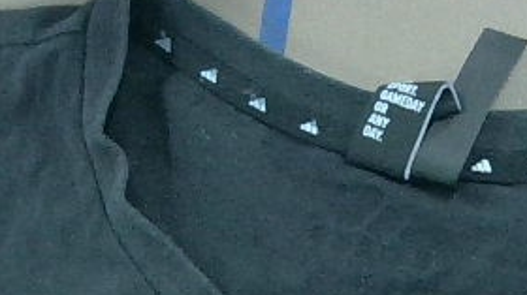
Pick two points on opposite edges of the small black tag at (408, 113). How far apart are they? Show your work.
Actual size ≈ 3.3 cm
Opposite edges: (378, 170), (427, 81)
Apparent size = √((427 − 378)² + (170 − 81)²) = 102 px
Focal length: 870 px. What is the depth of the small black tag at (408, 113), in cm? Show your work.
Distance from the camera = focal length × actual size ÷ apparent size = 870 × 3.3 ÷ 102 = 28.1 cm
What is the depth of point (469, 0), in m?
0.295
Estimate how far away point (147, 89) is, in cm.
30.6
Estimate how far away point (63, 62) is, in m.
0.303
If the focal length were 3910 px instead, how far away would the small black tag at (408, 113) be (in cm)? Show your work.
Distance from the camera = focal length × actual size ÷ apparent size = 3910 × 3.3 ÷ 102 = 126.5 cm
